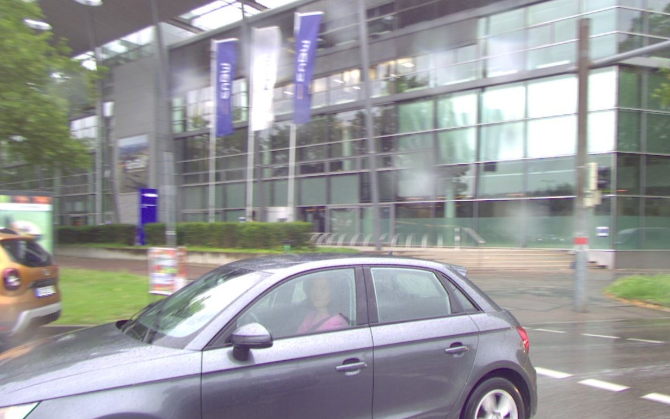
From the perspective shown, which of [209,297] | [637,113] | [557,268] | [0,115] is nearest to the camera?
[209,297]

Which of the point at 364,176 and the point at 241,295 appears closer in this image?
the point at 241,295

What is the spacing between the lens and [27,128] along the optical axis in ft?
71.8

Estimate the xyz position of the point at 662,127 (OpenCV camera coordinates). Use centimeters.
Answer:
(2412, -581, 4020)

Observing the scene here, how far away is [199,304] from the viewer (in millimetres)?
4162

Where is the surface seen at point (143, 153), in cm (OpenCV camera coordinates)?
(-1611, -450, 4573)

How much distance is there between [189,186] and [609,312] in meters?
38.3

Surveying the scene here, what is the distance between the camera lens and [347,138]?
34764 millimetres

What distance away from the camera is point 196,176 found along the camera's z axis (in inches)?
1911

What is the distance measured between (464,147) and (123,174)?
29051 millimetres

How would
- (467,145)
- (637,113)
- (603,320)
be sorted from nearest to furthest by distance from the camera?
(603,320), (637,113), (467,145)

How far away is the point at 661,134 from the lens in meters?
36.1

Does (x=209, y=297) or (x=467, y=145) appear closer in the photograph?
(x=209, y=297)

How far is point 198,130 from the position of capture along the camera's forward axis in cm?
4377

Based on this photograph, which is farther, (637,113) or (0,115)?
(637,113)

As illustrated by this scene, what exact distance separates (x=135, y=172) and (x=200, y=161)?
7.04m

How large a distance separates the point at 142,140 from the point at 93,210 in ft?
57.0

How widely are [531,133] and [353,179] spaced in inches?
451

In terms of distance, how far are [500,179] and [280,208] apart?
48.0 feet

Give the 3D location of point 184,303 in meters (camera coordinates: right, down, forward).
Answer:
(-1.00, 0.60, 3.55)

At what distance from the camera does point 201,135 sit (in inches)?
1727

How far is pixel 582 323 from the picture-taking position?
11.6m

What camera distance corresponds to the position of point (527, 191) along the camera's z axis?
2762 cm
